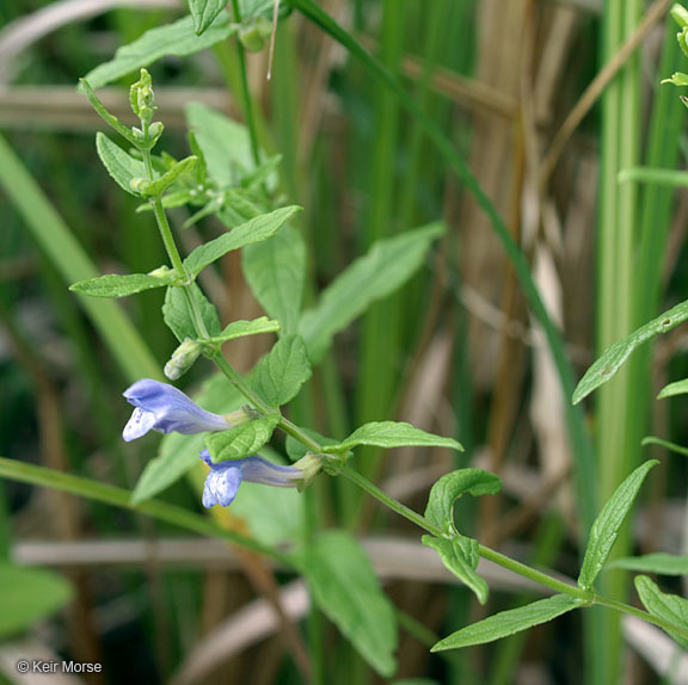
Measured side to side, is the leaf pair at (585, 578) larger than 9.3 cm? no
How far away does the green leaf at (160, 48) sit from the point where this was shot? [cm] 31.5 cm
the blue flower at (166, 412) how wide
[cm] 0.9 cm
